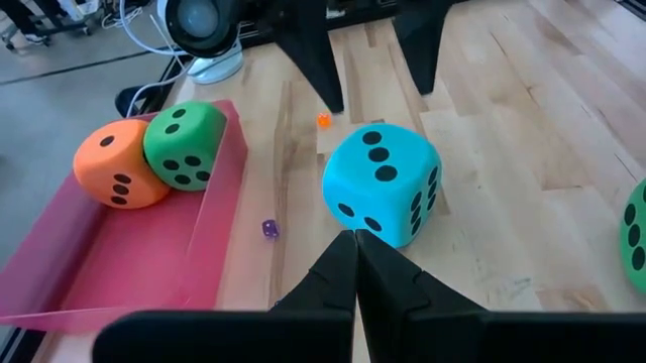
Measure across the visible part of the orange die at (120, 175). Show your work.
Actual size ≈ 9.8 cm
Opposite edges: (104, 127), (131, 208)
Size in the image = sqrt((131 - 104)^2 + (208 - 127)^2) = 85 px
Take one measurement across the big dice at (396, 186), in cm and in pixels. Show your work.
Actual size ≈ 9.9 cm
Opposite edges: (330, 158), (434, 202)
Size in the image = sqrt((434 - 330)^2 + (202 - 158)^2) = 113 px
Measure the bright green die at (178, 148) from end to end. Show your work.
Actual size ≈ 9.9 cm
Opposite edges: (168, 183), (193, 102)
Size in the image = sqrt((193 - 168)^2 + (183 - 102)^2) = 85 px
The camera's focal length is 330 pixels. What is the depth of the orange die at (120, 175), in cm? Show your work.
Distance = focal length * actual size / size in the image = 330 * 9.8 / 85 = 38.0 cm
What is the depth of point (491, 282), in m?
0.261
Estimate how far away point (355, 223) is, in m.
0.278
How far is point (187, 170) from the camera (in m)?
0.367
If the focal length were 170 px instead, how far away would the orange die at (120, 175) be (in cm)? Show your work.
Distance = focal length * actual size / size in the image = 170 * 9.8 / 85 = 19.6 cm
